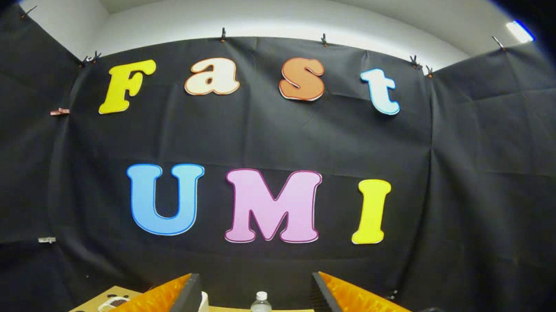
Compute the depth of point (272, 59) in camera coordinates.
97.6 cm

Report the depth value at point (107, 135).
86.0 cm

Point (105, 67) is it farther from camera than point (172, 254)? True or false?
true

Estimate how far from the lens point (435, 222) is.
78.5 cm

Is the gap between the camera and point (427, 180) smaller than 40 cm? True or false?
false

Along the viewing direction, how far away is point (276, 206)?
83.4 cm

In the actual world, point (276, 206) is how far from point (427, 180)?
72.2 cm

